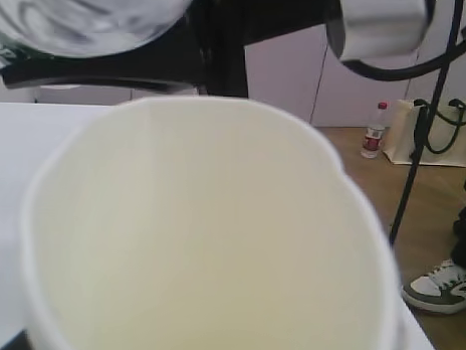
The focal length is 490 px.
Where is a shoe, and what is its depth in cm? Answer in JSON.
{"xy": [449, 290], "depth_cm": 115.3}
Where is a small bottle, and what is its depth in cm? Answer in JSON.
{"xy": [376, 130], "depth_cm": 190.2}
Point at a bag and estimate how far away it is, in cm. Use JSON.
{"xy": [454, 137], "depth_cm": 180.3}
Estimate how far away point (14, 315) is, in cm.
25.9
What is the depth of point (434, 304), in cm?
114.7
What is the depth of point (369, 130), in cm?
188.9
